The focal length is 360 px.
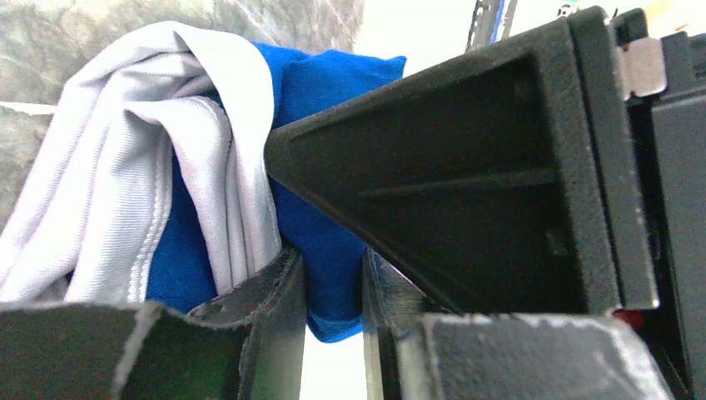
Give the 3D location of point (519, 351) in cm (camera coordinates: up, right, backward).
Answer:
(-1.3, 1.5, -3.2)

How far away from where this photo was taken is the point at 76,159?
7.7cm

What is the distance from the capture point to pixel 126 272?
0.09 metres

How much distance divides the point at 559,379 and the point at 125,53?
0.314 feet

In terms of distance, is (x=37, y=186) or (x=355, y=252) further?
(x=355, y=252)

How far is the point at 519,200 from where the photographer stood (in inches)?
2.61

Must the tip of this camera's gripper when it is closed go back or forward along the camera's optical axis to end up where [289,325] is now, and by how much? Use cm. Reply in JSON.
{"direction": "back", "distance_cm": 5.8}

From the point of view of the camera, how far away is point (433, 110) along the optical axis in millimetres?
68

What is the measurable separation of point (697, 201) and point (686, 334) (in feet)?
0.10

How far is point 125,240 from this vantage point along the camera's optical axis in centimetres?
8.8

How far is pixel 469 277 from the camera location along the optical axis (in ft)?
0.26

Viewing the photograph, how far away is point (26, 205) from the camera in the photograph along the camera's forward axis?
0.240 feet

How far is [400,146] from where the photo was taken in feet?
0.24

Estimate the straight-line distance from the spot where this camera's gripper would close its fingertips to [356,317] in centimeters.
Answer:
3.1

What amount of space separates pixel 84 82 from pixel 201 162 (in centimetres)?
2.8

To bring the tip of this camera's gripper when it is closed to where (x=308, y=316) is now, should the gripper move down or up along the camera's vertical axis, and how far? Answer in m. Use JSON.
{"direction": "down", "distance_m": 0.024}

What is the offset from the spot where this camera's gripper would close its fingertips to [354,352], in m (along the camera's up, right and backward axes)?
(-0.091, 0.008, -0.110)

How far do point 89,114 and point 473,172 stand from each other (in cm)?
8.2

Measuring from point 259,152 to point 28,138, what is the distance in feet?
0.15

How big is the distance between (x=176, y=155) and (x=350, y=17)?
9.6 cm

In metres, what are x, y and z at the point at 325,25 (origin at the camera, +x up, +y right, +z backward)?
(0.068, -0.010, -0.138)

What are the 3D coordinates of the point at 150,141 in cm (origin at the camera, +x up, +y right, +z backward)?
(1.5, -4.9, -8.7)

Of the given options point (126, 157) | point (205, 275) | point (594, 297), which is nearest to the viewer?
point (594, 297)

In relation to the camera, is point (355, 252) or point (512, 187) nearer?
point (512, 187)

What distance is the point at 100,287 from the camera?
0.286ft

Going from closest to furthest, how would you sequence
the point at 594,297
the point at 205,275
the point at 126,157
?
1. the point at 594,297
2. the point at 126,157
3. the point at 205,275

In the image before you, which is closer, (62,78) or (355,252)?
(62,78)
